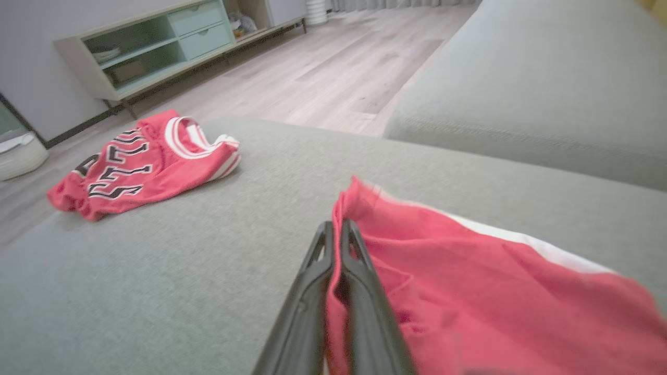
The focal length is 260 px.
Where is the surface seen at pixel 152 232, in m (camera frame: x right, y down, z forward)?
(-0.198, 0.025, 0.278)

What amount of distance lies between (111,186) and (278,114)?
1.15m

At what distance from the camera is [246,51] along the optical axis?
98.66 inches

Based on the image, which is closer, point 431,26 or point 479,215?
point 479,215

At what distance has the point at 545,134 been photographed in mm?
373

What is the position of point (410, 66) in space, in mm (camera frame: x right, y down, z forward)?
(473, -874, 1569)

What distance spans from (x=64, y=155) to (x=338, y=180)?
2.04m

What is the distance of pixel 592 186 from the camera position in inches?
9.29

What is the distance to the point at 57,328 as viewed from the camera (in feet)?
0.72

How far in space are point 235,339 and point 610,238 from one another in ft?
0.96

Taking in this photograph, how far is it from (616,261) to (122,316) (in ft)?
1.28

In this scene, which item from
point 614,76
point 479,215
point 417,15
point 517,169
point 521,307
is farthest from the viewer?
point 417,15

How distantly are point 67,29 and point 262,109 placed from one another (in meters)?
1.35

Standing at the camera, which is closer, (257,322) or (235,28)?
(257,322)

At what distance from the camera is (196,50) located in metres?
1.84

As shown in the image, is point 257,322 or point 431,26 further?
point 431,26

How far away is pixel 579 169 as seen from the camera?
1.182 feet

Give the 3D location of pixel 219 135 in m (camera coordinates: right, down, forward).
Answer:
(-0.187, -0.120, 0.420)

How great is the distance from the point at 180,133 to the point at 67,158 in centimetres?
170.3

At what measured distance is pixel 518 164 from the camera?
10.75 inches

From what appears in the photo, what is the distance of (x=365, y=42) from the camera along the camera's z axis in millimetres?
2105

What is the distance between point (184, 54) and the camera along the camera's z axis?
5.861 ft

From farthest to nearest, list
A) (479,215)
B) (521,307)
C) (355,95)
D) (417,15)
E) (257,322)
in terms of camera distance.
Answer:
(417,15), (355,95), (479,215), (257,322), (521,307)
